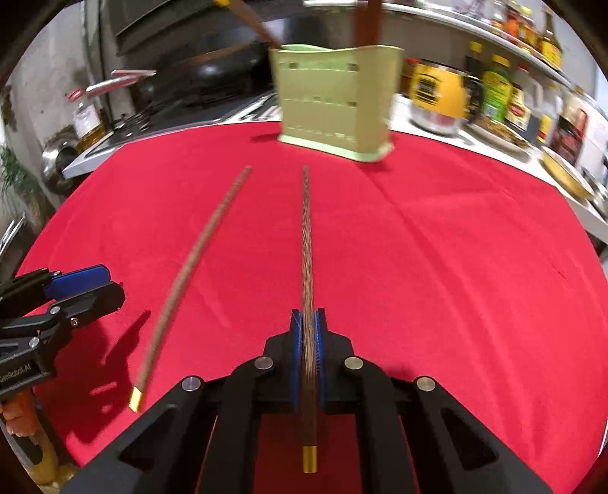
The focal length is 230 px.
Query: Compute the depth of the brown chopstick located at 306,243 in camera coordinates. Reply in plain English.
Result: The depth is 167 mm.
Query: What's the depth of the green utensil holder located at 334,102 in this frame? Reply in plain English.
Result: Around 205 mm.
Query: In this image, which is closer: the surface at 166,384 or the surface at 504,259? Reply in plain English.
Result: Pretty sure it's the surface at 166,384.
